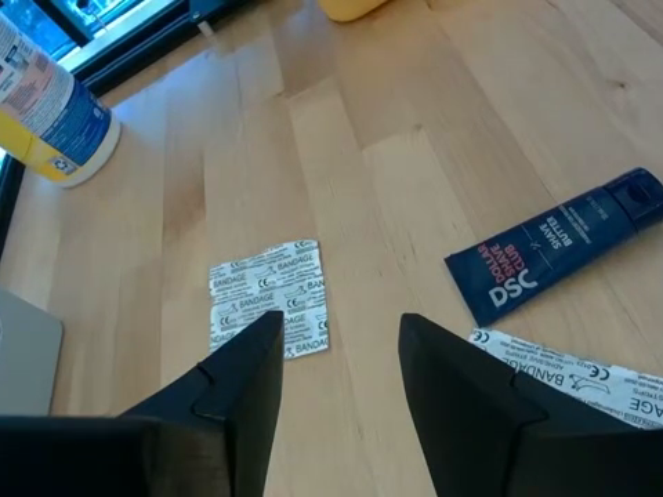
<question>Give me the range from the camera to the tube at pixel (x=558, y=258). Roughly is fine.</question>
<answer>Approx. 23 cm.</answer>
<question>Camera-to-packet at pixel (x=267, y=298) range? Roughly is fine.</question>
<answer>Approx. 31 cm.</answer>
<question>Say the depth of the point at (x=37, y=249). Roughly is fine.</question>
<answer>Approx. 46 cm.</answer>
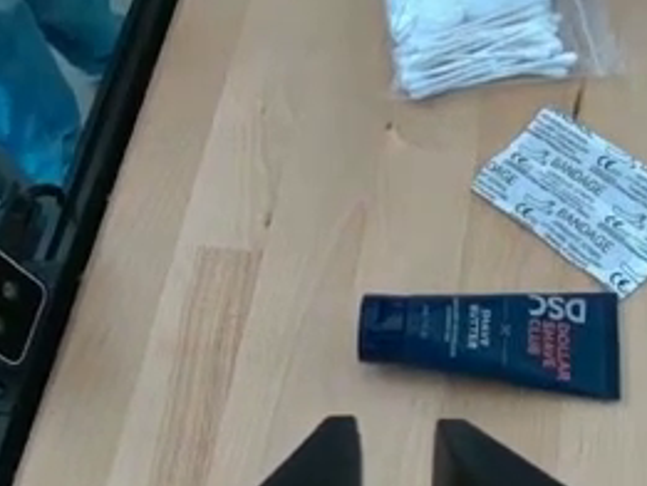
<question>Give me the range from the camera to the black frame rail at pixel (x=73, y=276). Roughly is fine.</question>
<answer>Approx. 41 cm.</answer>
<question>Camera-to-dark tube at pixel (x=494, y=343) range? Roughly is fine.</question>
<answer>Approx. 31 cm.</answer>
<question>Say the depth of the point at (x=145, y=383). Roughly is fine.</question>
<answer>Approx. 37 cm.</answer>
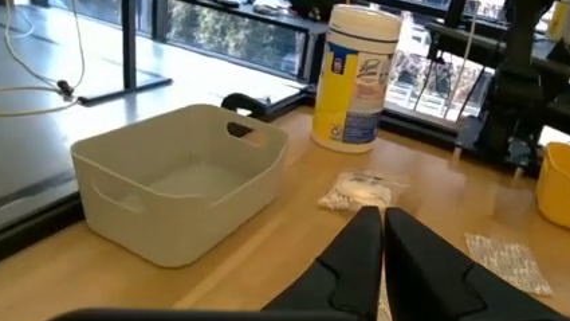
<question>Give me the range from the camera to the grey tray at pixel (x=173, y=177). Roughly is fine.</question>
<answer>Approx. 54 cm.</answer>
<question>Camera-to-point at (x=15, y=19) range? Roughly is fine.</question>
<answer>Approx. 416 cm.</answer>
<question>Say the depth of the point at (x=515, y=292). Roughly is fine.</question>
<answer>Approx. 6 cm.</answer>
